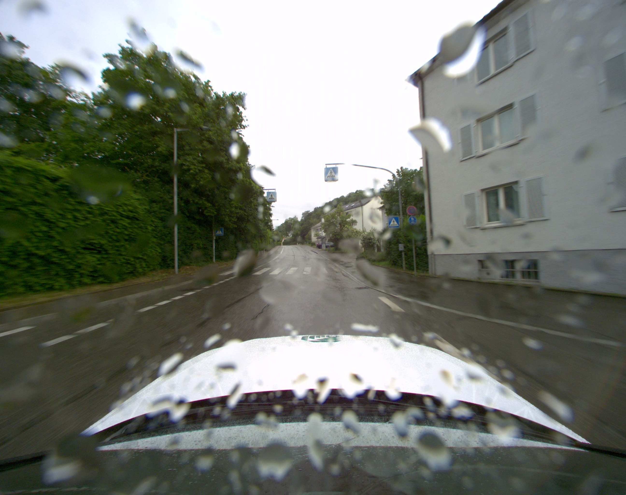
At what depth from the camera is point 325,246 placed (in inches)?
1722

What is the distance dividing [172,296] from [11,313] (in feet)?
11.9

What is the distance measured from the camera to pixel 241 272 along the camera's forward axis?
48.6 ft

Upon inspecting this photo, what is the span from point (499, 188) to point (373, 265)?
28.0ft

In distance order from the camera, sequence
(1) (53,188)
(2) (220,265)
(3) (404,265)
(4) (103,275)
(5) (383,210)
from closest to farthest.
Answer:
(1) (53,188)
(4) (103,275)
(3) (404,265)
(2) (220,265)
(5) (383,210)

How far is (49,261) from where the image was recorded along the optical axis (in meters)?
7.02

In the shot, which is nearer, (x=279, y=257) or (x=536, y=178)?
(x=536, y=178)

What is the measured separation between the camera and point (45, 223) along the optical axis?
695 cm

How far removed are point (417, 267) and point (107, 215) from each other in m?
13.2

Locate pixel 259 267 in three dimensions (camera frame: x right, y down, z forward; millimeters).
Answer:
(-4442, 1588, 17894)

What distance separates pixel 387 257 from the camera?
48.1 feet

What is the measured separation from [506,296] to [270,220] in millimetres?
34540

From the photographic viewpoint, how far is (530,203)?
7726 mm

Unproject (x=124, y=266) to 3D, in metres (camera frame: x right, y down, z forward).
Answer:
(-7.69, 0.81, 9.36)

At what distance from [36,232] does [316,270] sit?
38.9ft

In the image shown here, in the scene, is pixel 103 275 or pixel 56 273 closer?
pixel 56 273

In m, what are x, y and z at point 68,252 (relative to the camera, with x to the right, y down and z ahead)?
(-8.00, 0.20, 7.54)

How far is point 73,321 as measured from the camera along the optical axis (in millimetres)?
5137

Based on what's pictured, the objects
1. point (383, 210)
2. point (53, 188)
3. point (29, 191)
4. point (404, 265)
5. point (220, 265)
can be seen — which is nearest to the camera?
point (29, 191)

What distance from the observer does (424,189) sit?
1088cm

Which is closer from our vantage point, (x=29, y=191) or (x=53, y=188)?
(x=29, y=191)

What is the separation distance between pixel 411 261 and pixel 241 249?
58.3ft

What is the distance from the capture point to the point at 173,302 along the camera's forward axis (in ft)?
22.6
